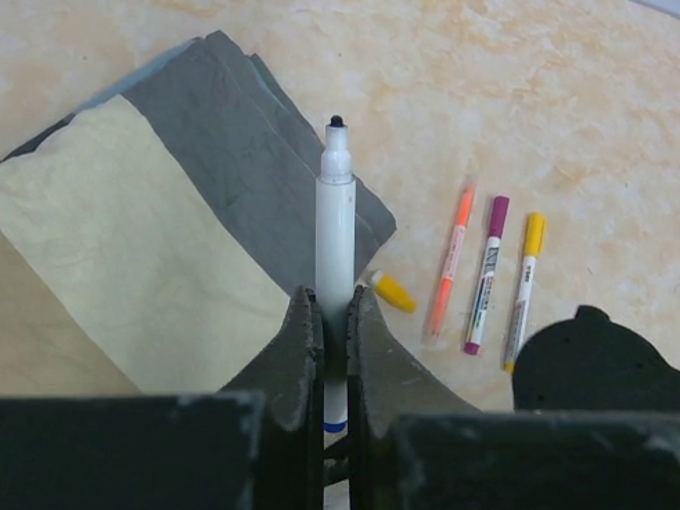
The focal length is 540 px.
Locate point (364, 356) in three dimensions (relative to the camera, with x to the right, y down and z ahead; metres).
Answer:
(0.004, 0.018, 0.098)

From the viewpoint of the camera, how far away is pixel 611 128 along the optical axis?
1.785ft

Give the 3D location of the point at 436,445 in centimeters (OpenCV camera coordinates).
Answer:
(0.6, 1.2, 3.3)

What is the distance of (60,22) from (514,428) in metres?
0.45

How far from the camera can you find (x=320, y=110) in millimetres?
439

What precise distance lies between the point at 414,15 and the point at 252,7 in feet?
0.51

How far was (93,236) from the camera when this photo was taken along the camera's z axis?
32.1cm

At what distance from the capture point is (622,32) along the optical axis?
0.59 metres

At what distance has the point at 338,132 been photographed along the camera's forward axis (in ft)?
0.37

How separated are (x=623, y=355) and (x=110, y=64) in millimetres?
378

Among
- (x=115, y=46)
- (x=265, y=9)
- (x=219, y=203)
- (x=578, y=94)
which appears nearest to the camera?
(x=219, y=203)

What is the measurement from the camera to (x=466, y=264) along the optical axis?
1.459 feet

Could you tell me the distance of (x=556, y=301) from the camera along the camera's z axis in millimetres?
465

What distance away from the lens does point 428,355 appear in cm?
41.3

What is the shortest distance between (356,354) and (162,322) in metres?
0.26

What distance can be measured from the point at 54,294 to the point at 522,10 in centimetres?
50.9

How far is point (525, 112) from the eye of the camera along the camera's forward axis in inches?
20.10

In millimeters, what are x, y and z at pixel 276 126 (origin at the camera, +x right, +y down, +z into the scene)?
(-45, -91, 380)

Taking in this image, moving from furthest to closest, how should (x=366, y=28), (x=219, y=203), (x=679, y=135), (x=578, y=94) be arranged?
1. (x=679, y=135)
2. (x=578, y=94)
3. (x=366, y=28)
4. (x=219, y=203)

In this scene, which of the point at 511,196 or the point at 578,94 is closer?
the point at 511,196

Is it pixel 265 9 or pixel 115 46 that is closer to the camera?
pixel 115 46

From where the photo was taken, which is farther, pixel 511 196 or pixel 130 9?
pixel 511 196

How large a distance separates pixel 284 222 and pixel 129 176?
10.4 centimetres
